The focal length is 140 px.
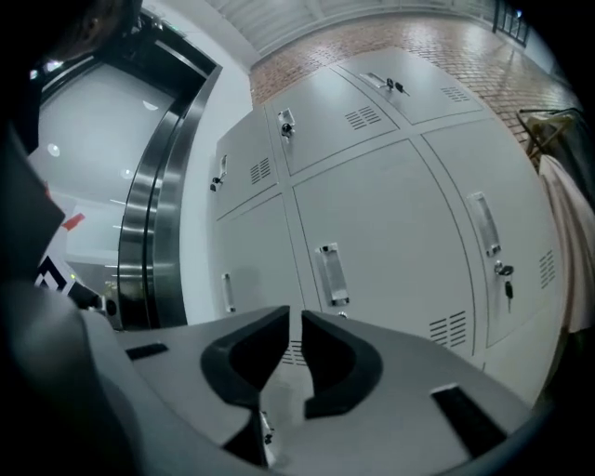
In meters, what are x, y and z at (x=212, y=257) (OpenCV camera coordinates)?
(-0.272, 0.071, 0.408)

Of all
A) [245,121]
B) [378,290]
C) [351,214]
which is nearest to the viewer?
[378,290]

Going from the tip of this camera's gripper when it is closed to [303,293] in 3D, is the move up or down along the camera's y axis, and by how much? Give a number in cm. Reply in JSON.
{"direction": "down", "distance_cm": 5.7}

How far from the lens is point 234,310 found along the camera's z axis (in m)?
0.330

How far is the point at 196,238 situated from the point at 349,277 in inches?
18.18

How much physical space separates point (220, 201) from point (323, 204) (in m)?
0.352

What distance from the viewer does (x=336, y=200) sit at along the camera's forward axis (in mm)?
249

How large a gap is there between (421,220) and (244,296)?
15.65 inches

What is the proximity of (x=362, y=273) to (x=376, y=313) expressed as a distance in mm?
70

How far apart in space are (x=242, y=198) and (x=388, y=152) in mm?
368

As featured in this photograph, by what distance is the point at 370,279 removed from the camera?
0.203 m

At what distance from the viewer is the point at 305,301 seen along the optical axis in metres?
0.247

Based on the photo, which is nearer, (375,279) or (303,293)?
(375,279)

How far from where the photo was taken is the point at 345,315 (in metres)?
0.210

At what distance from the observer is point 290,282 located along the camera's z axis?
0.877 feet

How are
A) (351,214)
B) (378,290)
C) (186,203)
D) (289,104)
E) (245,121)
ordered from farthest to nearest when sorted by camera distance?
(245,121)
(186,203)
(289,104)
(351,214)
(378,290)

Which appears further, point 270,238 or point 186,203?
point 186,203

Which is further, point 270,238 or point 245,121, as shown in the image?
point 245,121

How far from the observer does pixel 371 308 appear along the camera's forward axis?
0.193 metres

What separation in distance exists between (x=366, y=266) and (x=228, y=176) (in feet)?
1.600

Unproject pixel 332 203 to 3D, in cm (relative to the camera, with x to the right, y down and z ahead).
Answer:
(6.5, -5.9, 25.2)

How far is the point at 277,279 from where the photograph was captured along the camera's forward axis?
0.282 m

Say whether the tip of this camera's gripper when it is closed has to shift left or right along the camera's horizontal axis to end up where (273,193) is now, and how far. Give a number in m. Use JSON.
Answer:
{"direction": "left", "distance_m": 0.048}

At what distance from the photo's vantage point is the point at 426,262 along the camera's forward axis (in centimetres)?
16.6

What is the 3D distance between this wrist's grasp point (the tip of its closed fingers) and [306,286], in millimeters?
152

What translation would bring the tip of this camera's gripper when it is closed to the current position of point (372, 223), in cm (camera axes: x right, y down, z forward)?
(13.1, -7.2, 10.8)

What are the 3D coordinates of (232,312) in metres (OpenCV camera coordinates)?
(-0.174, 0.212, 0.332)
